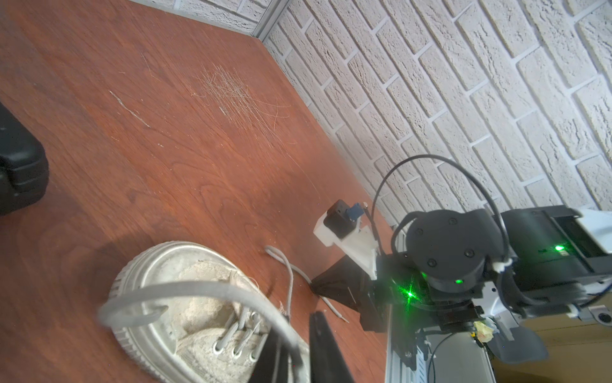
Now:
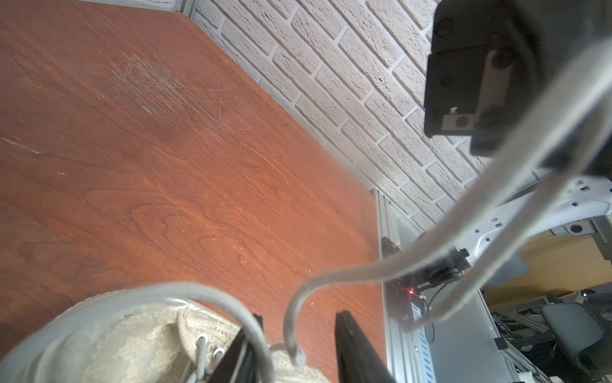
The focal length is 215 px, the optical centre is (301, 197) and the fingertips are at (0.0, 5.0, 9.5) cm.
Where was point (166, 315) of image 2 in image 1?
[223, 271]
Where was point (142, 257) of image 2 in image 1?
[203, 225]
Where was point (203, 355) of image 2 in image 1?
[244, 311]
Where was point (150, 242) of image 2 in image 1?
[210, 215]
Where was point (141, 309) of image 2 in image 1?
[208, 260]
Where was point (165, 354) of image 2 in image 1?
[214, 303]
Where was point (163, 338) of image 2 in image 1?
[218, 286]
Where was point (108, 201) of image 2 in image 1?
[186, 175]
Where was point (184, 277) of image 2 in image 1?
[229, 251]
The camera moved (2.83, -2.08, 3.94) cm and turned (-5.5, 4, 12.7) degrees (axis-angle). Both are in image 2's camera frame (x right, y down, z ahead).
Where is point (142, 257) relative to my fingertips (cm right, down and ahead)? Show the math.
In image 1: (203, 225)
Lens distortion: small
Corrected for the turn = (203, 225) rotated by (5.5, -4, -12.7) degrees = (192, 228)
Parallax in x = 192 - 142 = 50 px
Pixels from centre = 192 - 301 = -109 px
Depth = (focal length * move right - pixels from centre * move ahead) / parallax = (215 * 2.83 - (-109) * 3.94) / 50 = (608.45 - (-429.46)) / 50 = 1037.91 / 50 = 20.8 cm
Right of the camera: about -15.5 cm
Down from the camera: about 5.4 cm
From the fingertips = (right, down, depth) - fingertips = (-15.5, 5.4, 20.8) - (0.0, 5.0, 9.5) = (-15.5, 0.4, 11.3) cm
Between the fingers? no
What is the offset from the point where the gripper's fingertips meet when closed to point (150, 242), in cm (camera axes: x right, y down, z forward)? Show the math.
In image 1: (210, 215)
Lens distortion: small
Corrected for the turn = (210, 215) rotated by (5.5, -4, -12.7) degrees = (197, 216)
Parallax in x = 197 - 150 = 47 px
Pixels from centre = 197 - 301 = -104 px
Depth = (focal length * move right - pixels from centre * move ahead) / parallax = (215 * 2.83 - (-104) * 3.94) / 47 = (608.45 - (-409.76)) / 47 = 1018.21 / 47 = 21.7 cm
Right of the camera: about -15.2 cm
Down from the camera: about 4.2 cm
From the fingertips = (right, down, depth) - fingertips = (-15.2, 4.2, 21.7) - (0.0, 5.0, 9.5) = (-15.2, -0.8, 12.2) cm
Between the fingers? no
